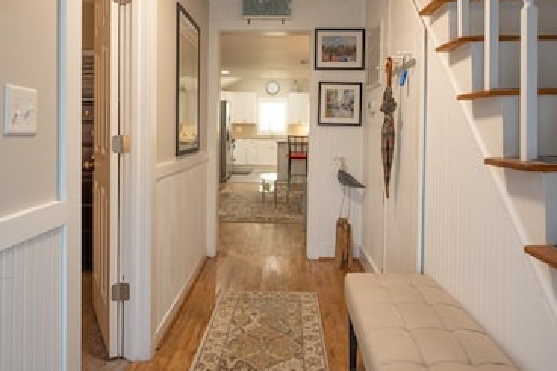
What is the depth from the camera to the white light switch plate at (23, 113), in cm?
110.8
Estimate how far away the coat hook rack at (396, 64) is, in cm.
286.8
